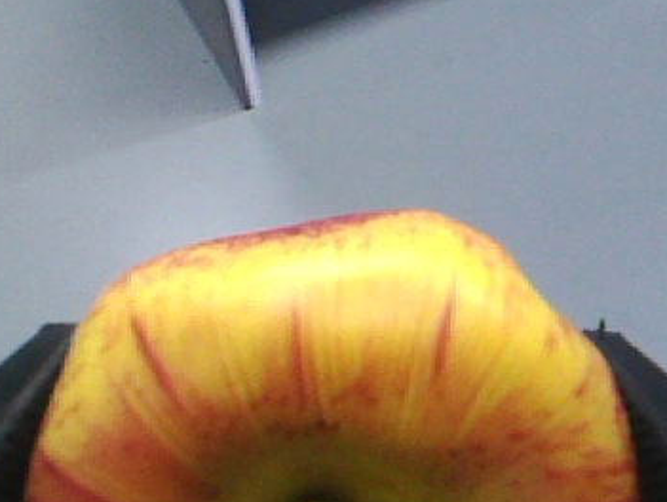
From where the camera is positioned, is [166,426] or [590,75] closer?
[166,426]

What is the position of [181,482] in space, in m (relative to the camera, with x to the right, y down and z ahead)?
(-0.015, 0.022, 0.094)

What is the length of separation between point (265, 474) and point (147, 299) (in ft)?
0.070

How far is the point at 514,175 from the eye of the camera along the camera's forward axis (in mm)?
1501

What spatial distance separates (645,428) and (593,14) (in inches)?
68.57

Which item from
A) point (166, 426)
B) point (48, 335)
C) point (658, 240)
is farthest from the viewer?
point (658, 240)

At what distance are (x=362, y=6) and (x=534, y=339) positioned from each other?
5.796 ft

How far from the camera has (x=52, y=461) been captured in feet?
0.318

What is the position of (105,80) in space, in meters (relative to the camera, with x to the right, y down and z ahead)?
(-0.423, -0.316, 1.729)

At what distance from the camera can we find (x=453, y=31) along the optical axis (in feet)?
5.664

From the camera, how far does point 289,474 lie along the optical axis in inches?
3.77

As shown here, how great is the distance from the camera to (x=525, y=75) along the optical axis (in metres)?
1.636

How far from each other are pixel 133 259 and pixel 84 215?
136 mm

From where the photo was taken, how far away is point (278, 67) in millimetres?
1711

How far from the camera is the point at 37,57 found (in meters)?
1.789

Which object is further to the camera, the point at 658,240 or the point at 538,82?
the point at 538,82

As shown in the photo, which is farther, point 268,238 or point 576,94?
point 576,94

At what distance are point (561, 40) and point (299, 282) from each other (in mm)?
1686

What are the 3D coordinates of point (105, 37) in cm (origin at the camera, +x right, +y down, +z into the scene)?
(-44.5, -41.7, 180.9)

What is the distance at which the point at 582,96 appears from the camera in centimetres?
159.3

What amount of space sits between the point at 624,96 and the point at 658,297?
1.335ft

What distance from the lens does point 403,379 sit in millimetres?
93

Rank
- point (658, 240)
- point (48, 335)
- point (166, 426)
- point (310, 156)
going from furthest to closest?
1. point (310, 156)
2. point (658, 240)
3. point (48, 335)
4. point (166, 426)
